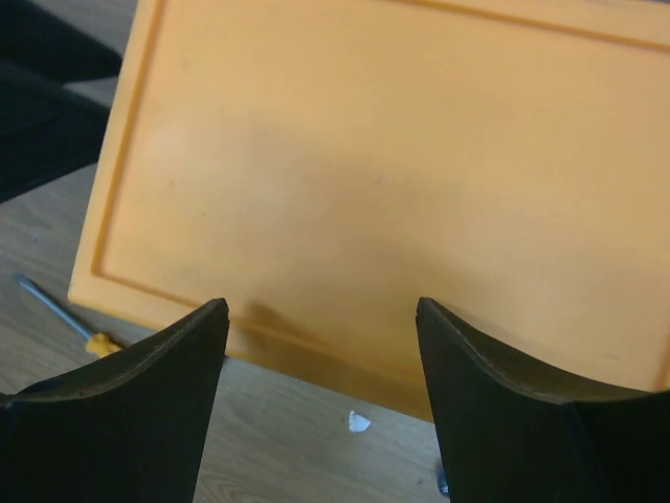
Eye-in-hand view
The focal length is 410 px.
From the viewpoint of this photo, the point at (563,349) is 146 millimeters away.
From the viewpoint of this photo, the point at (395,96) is 154 millimeters away.
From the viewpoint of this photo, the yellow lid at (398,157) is 155 millimeters away.
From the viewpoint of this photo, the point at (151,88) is 168 millimeters away.
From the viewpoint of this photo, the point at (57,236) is 337 millimeters away.
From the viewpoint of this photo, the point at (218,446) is 318 millimeters away.
